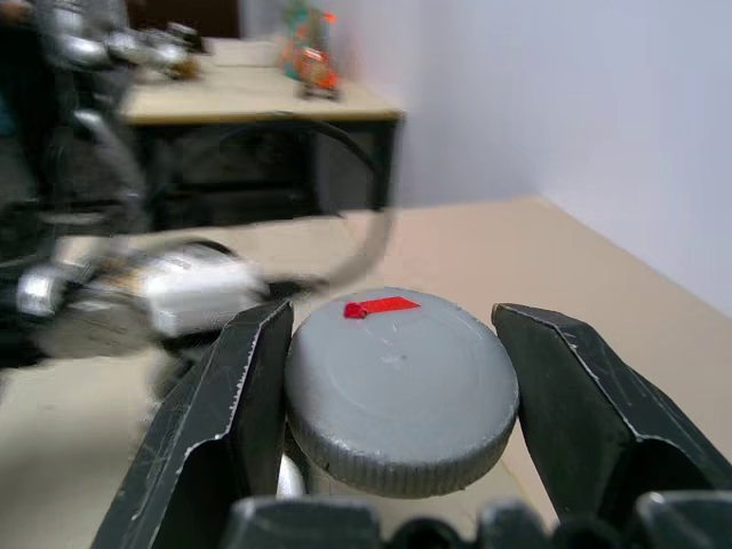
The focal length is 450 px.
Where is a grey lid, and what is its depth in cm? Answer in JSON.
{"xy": [403, 397], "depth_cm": 8.1}
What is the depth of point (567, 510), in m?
0.072
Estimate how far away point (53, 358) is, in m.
0.272
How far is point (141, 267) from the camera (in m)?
0.246
